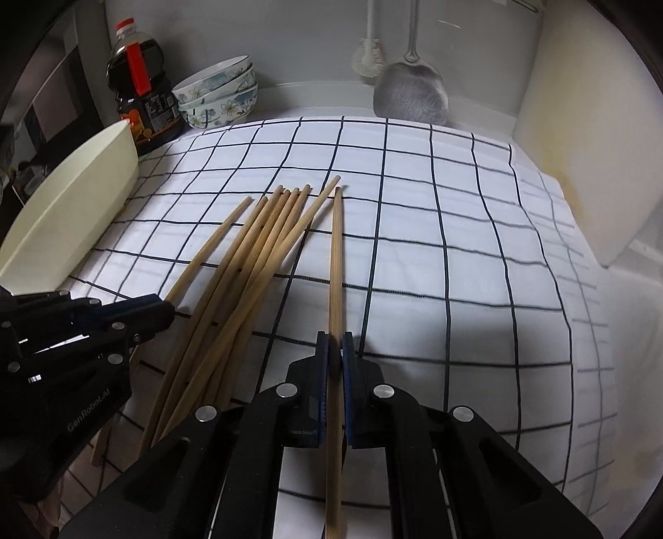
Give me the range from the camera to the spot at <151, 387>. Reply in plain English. The depth is 11.3 centimetres.
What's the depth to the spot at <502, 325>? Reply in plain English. Somewhere near 12.7 centimetres.
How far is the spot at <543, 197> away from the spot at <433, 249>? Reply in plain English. About 17.2 centimetres, straight-line.
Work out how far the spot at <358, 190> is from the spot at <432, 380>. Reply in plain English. Roughly 15.0 centimetres.
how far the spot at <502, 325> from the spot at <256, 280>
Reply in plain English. Just about 15.0 centimetres.
